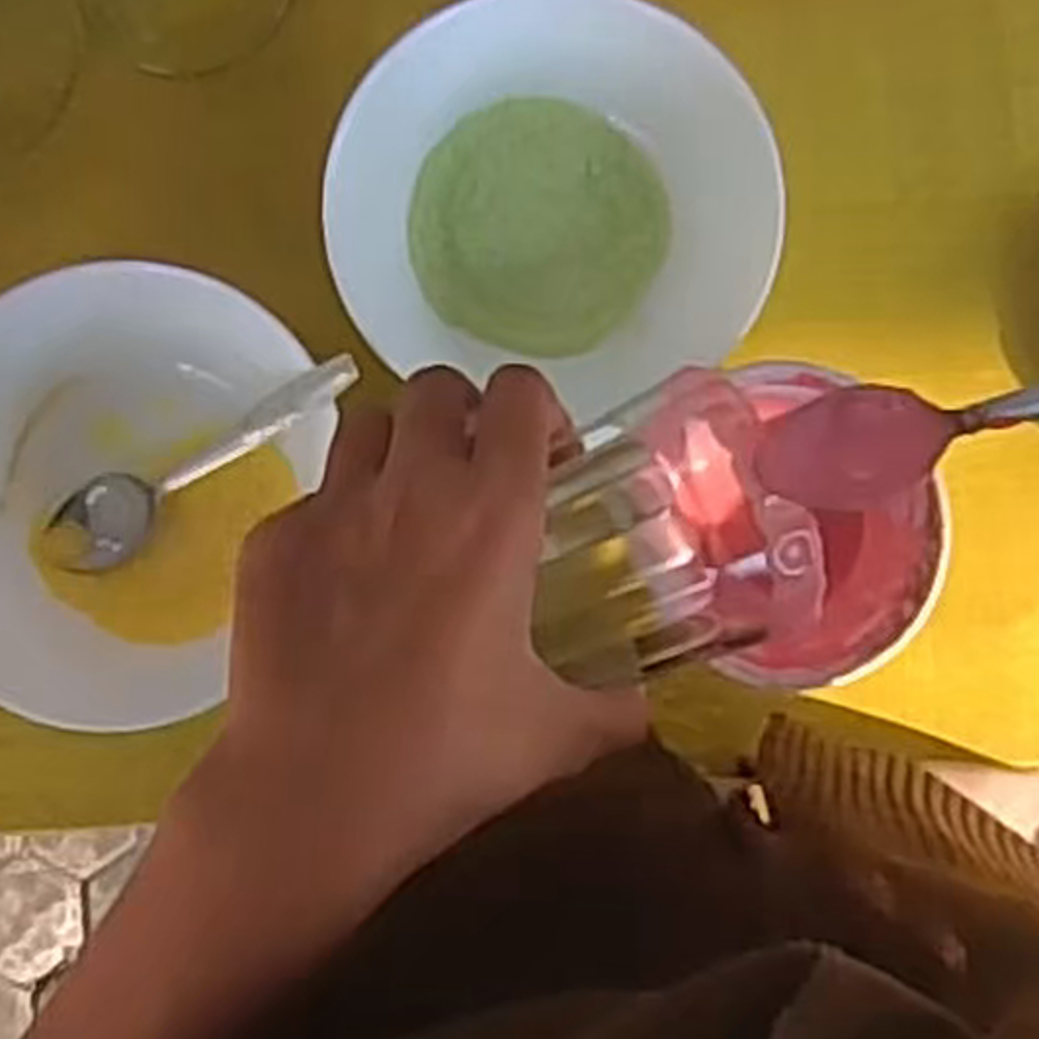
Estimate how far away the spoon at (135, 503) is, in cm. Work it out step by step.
Opposite edges: (57, 567), (342, 354)
Actual span across the line of sight: about 11.7 cm
Apparent span = sqrt((342 - 57)^2 + (567 - 354)^2) = 356 px
Focal length: about 1460 px
Depth = focal length * actual span / apparent span = 1460 * 11.7 / 356 = 48.0 cm
